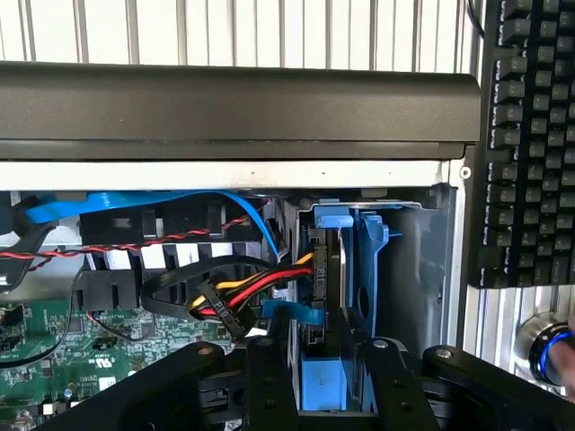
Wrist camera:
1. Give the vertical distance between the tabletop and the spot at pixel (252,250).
~10.4 cm
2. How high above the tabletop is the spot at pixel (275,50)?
~0.0 cm
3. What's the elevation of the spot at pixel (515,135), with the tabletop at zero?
~3.9 cm
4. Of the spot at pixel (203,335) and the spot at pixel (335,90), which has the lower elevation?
The spot at pixel (203,335)
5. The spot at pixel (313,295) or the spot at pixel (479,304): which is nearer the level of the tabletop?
The spot at pixel (479,304)
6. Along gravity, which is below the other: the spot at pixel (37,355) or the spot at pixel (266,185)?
The spot at pixel (37,355)
